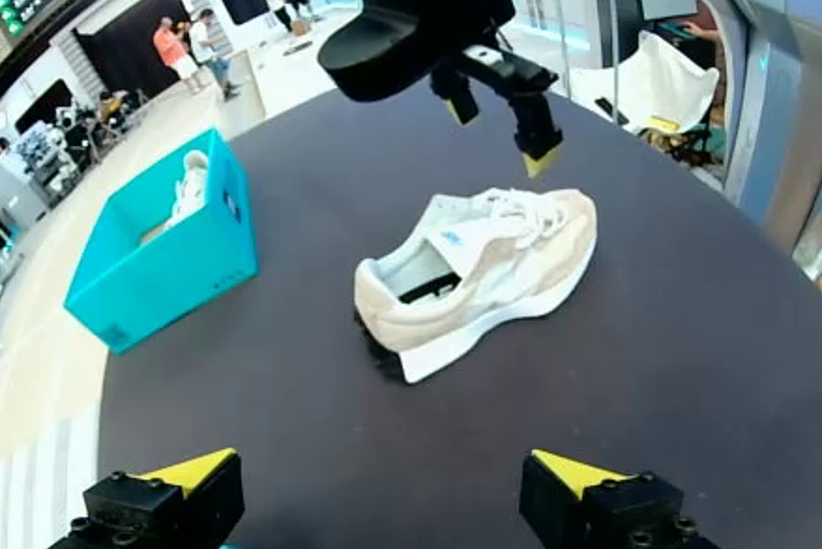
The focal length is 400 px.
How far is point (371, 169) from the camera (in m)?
0.65
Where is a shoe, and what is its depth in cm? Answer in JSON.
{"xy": [482, 272], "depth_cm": 32.8}
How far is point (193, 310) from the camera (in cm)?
56.6
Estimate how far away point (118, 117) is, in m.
5.80
